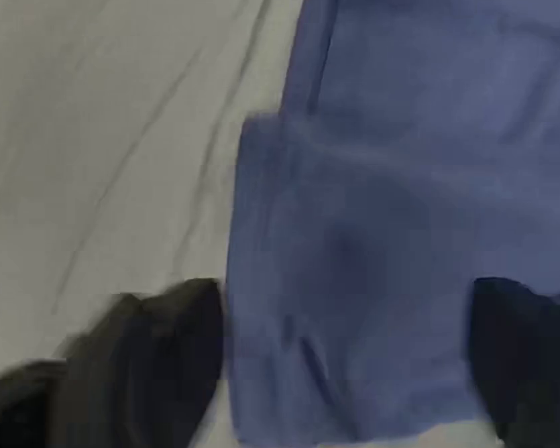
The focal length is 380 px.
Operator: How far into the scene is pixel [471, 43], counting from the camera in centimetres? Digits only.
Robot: 19.1
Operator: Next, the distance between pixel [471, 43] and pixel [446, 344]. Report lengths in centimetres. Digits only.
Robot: 17.2
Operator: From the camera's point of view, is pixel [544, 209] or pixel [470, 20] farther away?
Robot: pixel [470, 20]
